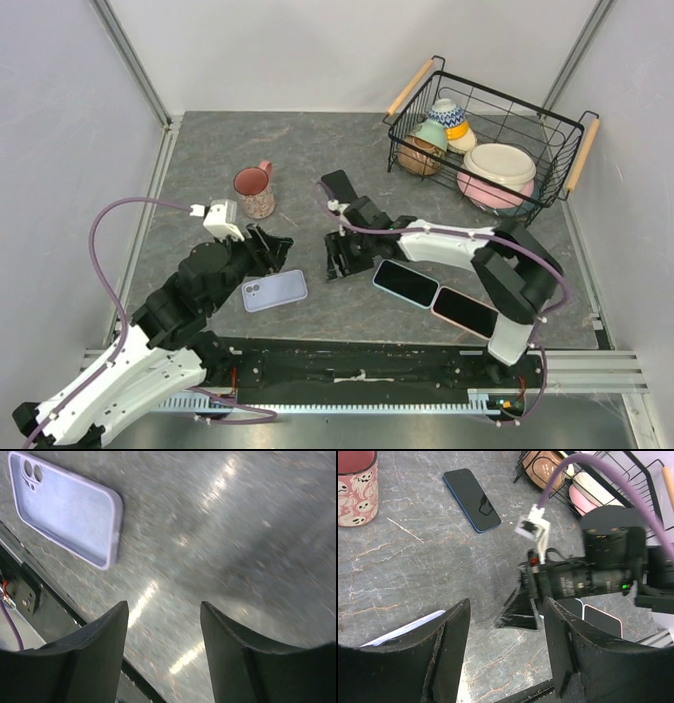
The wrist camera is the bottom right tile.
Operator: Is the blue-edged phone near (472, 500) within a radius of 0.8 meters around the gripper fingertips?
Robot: yes
